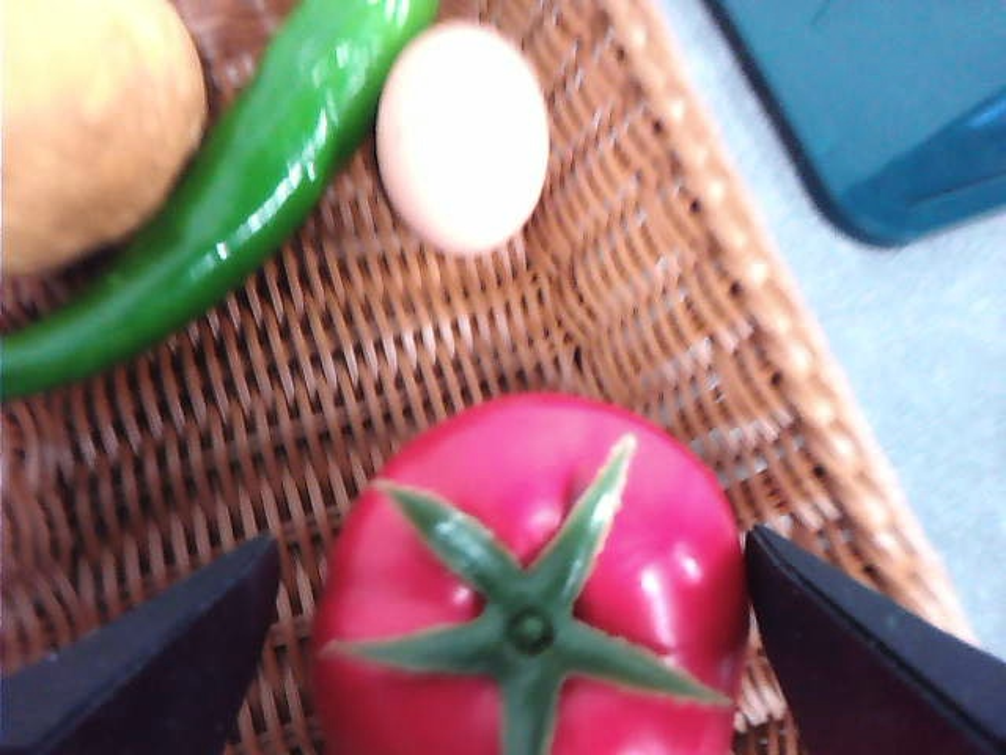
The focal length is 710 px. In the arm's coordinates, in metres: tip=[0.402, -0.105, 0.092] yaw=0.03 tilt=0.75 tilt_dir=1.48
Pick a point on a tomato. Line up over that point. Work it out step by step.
Tomato: at (535, 581)
Where the gripper would land: (520, 550)
Gap right in the image ≈ 0.001 m
Gap up in the image ≈ -0.007 m
Image right, in the arm's axes = (cos(yaw), sin(yaw)) = (cos(0.03), sin(0.03)) = (1.000, 0.030)
Image up, in the arm's axes = (-sin(yaw), cos(yaw)) = (-0.030, 1.000)
Move = gap right × image right + gap up × image up = 0.001 × (1.000, 0.030) + (-0.007) × (-0.030, 1.000) = (0.001, -0.007) m
Goal = tip + move = (0.402, -0.105) + (0.001, -0.007) = (0.403, -0.112) m
Length of the move = √(0.001² + (-0.007)²) = 0.007 m
Lined up to begin with (within 0.02 m)? 0.007 < 0.02, so yes
